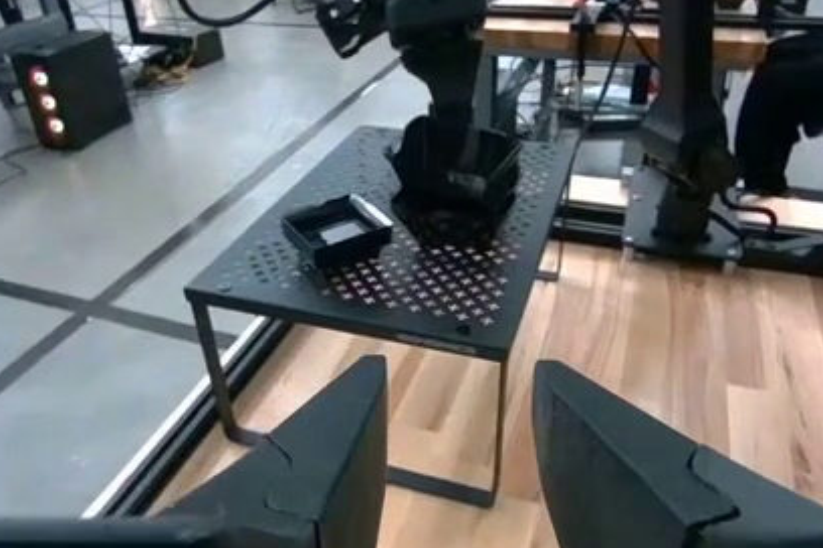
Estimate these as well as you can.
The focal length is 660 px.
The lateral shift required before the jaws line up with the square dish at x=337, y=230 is 6.5 centimetres left.
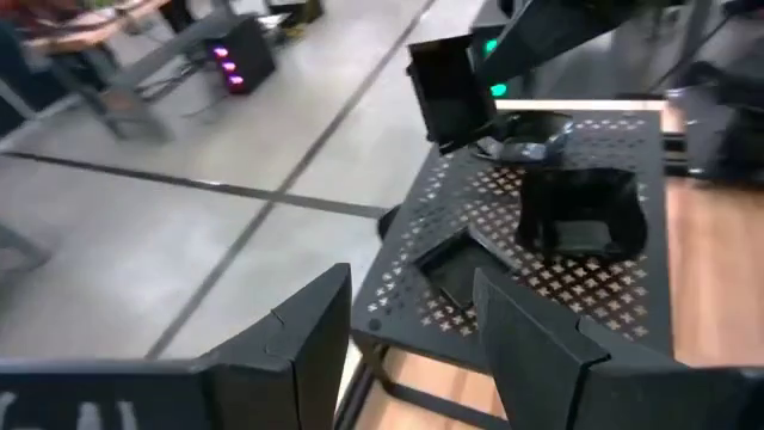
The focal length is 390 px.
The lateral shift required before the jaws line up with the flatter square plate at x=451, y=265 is 4.5 centimetres right.
